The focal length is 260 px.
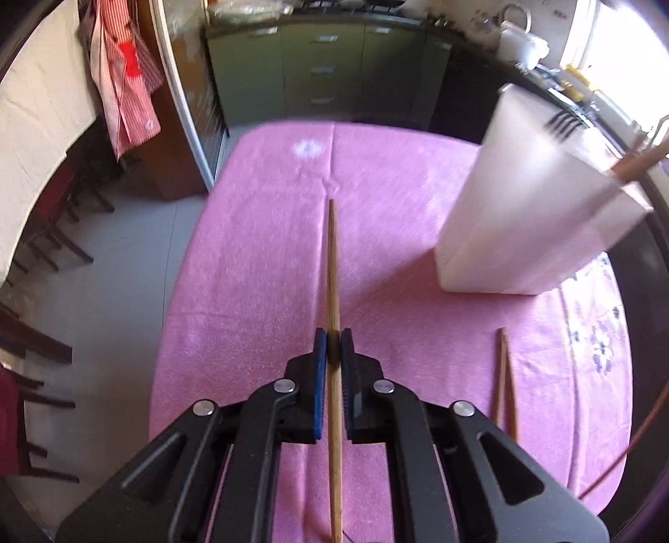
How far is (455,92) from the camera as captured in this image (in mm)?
1004

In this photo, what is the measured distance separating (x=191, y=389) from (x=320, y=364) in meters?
0.136

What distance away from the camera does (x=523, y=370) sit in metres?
0.173

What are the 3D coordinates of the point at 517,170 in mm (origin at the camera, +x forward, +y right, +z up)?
(92, 89, 50)

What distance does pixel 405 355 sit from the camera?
18.3cm

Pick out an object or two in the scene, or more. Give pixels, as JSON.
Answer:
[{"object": "counter", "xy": [323, 19]}, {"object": "wooden chopstick", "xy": [333, 267]}]

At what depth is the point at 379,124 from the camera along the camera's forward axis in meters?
1.508

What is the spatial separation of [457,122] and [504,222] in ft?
4.566

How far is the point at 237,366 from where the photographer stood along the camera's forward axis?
17.6 cm

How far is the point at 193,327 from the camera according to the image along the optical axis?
0.187 meters

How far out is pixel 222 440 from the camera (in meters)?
0.062

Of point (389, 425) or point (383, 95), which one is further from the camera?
point (383, 95)

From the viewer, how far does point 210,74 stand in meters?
1.050

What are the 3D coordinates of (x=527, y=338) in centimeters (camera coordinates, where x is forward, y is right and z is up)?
(18.7, 18.6, -6.1)

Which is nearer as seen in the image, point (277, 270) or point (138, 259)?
point (277, 270)

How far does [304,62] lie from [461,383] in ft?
5.368

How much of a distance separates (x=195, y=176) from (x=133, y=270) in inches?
22.25

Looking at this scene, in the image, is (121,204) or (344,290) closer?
(344,290)
